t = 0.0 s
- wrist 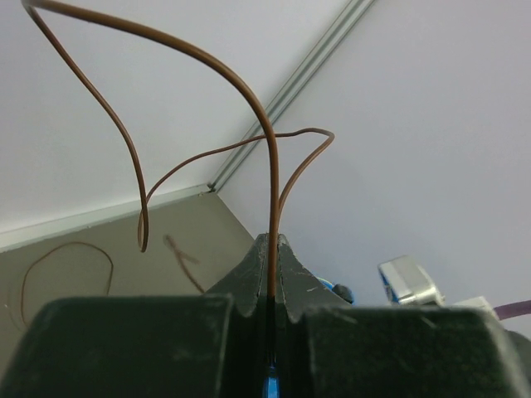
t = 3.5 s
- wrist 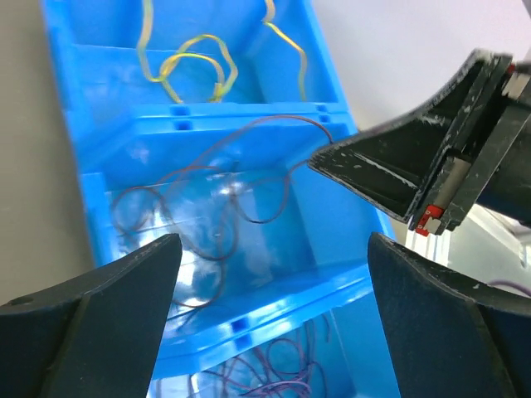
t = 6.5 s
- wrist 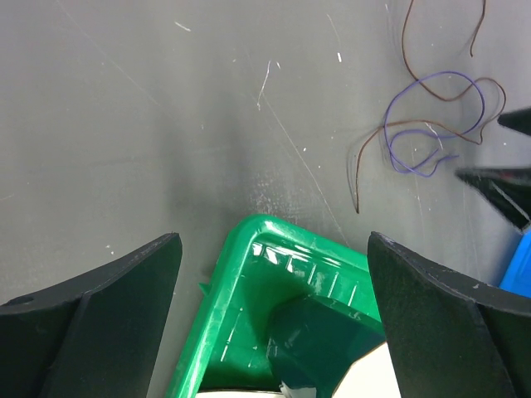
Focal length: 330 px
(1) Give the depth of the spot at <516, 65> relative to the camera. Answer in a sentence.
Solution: I'd estimate 0.390 m.
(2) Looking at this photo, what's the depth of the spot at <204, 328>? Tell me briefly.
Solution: Maybe 0.189 m.
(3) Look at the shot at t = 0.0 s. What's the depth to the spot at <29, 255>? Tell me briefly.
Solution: Roughly 0.441 m.
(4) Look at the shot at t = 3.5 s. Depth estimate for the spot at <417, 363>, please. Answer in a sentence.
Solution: The spot at <417, 363> sits about 0.097 m away.
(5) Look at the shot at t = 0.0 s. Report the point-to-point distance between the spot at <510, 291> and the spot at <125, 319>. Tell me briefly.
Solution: Roughly 0.751 m.
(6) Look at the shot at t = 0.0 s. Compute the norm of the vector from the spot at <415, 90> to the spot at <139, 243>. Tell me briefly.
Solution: Around 0.582 m.
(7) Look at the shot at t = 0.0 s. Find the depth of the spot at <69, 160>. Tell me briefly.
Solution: About 0.437 m.
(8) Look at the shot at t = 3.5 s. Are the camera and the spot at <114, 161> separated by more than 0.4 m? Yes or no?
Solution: no
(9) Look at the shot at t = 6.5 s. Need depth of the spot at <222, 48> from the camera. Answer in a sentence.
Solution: The depth is 0.246 m.
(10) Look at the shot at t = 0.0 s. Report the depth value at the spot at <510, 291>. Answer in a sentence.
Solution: I'd say 0.599 m.
